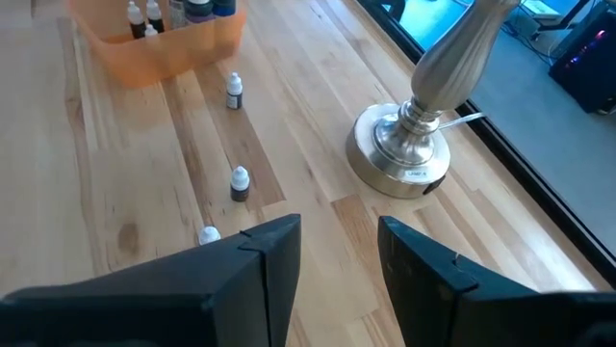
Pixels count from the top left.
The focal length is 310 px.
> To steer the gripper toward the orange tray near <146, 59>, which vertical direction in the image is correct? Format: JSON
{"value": "up"}
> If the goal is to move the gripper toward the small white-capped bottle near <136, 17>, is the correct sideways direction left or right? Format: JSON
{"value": "left"}
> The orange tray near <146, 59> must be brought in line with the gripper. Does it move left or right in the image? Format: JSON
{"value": "right"}
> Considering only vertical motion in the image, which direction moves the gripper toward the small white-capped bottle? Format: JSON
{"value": "up"}
